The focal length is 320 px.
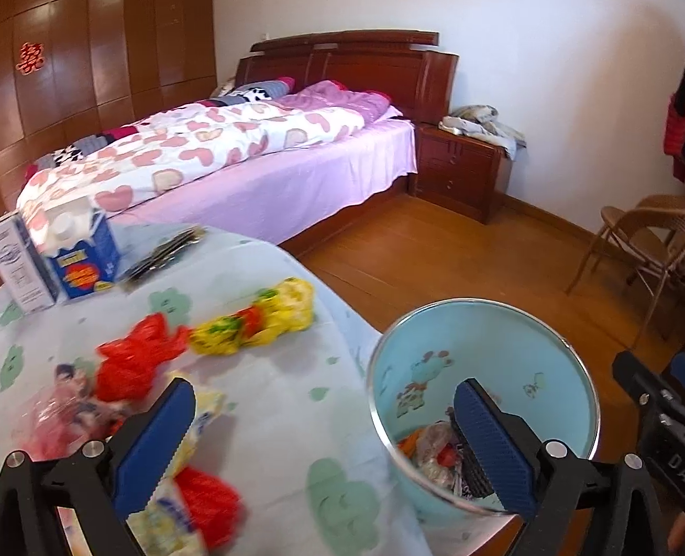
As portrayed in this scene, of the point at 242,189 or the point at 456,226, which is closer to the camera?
the point at 242,189

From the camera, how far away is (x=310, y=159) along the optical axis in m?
1.222

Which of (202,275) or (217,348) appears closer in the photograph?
(217,348)

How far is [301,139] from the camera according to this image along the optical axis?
1.226 metres

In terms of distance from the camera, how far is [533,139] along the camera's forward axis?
1.624 meters

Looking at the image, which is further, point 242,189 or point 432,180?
point 432,180

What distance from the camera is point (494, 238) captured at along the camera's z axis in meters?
1.634

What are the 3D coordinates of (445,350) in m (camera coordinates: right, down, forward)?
(0.119, 0.082, 0.354)

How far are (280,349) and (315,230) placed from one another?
121.5 centimetres

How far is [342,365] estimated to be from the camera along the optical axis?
234 mm

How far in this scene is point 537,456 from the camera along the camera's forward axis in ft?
0.202

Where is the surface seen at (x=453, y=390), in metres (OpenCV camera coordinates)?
(0.148, 0.146, 0.391)

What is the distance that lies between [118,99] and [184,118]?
183.3 cm

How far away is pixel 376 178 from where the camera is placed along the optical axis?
1.624 m

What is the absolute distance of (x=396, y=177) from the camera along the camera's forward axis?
1.783 m

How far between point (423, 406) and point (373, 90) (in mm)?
2010

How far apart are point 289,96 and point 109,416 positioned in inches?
82.33
